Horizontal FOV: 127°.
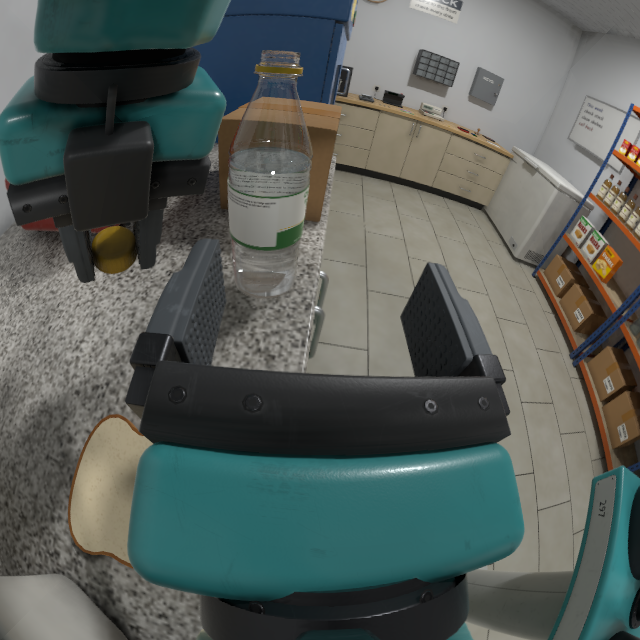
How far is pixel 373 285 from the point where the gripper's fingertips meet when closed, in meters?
1.533

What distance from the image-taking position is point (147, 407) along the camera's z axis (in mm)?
56

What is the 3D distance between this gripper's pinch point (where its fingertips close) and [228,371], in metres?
0.075

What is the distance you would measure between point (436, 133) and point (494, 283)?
1.473 m

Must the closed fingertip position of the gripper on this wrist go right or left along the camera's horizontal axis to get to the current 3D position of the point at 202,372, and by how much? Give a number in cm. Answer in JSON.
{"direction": "left", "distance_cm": 2.9}

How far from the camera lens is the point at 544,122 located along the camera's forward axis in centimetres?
210.0

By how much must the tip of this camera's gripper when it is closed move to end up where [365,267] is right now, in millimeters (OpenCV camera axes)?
(273, -299, 1582)

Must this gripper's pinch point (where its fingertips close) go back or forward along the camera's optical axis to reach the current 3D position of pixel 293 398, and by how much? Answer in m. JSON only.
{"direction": "back", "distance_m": 0.066}

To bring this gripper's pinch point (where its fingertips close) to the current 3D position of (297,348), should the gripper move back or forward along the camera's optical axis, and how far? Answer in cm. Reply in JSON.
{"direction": "forward", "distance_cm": 11.8}

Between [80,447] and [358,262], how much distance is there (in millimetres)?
1691

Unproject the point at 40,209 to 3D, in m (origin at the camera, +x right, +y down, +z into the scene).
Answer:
(-0.116, -0.046, 0.074)

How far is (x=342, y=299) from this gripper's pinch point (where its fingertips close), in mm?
1394

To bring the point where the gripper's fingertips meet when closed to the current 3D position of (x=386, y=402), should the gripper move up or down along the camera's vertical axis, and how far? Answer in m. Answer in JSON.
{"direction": "down", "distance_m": 0.037}

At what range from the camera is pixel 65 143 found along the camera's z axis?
0.061 m

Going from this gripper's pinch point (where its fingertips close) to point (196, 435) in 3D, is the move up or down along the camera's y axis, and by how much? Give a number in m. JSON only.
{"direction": "down", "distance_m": 0.042}

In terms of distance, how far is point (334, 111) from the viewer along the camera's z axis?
1.158 ft

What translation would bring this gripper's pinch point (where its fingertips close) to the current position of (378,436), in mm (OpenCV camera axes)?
(12, 44, -70)

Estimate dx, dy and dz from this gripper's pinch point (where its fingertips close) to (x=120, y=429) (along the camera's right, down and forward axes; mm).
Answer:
(-144, 96, 33)

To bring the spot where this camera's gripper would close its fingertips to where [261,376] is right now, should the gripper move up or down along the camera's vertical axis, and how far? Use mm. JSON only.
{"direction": "down", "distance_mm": 31}

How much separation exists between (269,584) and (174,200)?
1.489 ft
